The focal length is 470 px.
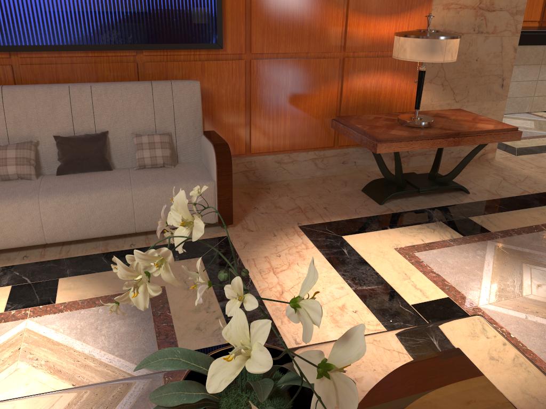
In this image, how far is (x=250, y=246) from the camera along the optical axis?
303cm

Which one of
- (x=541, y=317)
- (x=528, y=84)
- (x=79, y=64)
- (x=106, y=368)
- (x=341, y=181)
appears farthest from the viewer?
(x=528, y=84)

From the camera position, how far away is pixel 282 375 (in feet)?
3.72

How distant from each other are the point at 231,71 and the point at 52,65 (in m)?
1.24

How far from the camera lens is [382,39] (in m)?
3.92

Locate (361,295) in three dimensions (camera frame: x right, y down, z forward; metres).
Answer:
(0.48, 0.60, 2.56)

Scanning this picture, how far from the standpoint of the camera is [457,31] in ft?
13.7

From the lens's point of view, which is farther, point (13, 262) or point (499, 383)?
point (13, 262)

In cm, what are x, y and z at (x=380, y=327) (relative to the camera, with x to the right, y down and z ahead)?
(53, 69, 231)

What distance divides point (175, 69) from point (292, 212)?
1.36m

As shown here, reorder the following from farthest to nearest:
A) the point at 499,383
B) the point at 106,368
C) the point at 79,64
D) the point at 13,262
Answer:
1. the point at 79,64
2. the point at 13,262
3. the point at 106,368
4. the point at 499,383

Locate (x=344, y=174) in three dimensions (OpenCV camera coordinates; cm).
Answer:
(65, -10, 431)

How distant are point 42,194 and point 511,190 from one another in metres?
3.61

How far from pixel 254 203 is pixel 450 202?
1.57 metres

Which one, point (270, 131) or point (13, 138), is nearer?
point (13, 138)

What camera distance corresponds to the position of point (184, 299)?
250cm

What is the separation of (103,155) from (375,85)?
2.30 meters

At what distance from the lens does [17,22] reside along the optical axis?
3.00 meters

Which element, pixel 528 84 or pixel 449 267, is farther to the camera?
pixel 528 84

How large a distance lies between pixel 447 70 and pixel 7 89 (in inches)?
139

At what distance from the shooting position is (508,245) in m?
3.12

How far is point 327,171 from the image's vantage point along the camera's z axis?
4.26 m

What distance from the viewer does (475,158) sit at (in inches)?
188
